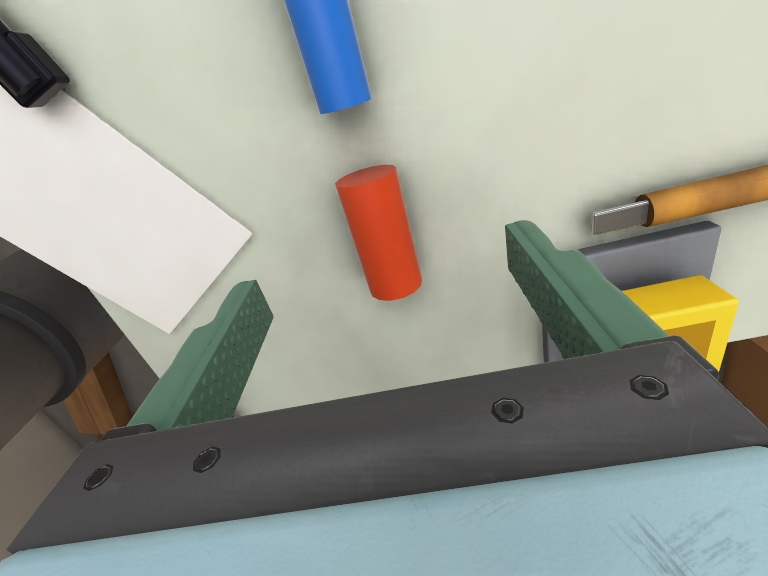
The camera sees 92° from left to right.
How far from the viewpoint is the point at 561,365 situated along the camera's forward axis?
6.2 cm

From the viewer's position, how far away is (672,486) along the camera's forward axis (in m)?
0.043

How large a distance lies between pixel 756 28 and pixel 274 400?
308mm

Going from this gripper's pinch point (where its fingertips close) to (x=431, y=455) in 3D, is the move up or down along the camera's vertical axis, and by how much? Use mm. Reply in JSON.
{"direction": "down", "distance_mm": 30}

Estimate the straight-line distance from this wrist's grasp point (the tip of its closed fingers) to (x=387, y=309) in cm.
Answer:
6.8

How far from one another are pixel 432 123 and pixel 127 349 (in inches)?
54.35

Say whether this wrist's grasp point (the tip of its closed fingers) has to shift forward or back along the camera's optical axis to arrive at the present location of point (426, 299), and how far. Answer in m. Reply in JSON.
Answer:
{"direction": "forward", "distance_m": 0.062}

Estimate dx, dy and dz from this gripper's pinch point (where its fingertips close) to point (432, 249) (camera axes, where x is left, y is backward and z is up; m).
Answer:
(-0.027, -0.045, 0.015)

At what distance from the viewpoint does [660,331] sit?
0.261ft

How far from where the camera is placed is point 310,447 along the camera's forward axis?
0.060 metres

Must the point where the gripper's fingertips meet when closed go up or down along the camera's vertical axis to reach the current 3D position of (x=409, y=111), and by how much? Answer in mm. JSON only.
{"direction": "up", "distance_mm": 71}

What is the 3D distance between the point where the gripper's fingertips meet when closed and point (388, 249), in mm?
19

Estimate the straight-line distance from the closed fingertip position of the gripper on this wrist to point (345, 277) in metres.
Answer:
0.057

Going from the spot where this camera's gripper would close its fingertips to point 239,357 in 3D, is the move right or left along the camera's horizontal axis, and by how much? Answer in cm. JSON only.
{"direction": "left", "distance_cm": 4.9}

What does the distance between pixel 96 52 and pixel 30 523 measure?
0.172 metres

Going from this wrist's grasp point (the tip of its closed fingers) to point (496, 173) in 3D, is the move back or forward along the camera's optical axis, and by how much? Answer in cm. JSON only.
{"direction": "forward", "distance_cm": 2.5}

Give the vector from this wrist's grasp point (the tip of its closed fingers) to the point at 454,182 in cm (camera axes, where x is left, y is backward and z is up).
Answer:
(-3.5, -2.7, 4.5)

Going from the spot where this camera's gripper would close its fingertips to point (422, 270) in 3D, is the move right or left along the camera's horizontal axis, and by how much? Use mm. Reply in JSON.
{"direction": "right", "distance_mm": 22}

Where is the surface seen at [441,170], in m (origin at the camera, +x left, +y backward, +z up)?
(-0.027, -0.176, 0.056)

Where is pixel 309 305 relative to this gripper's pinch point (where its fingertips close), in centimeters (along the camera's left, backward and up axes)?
(4.2, -6.3, -1.6)
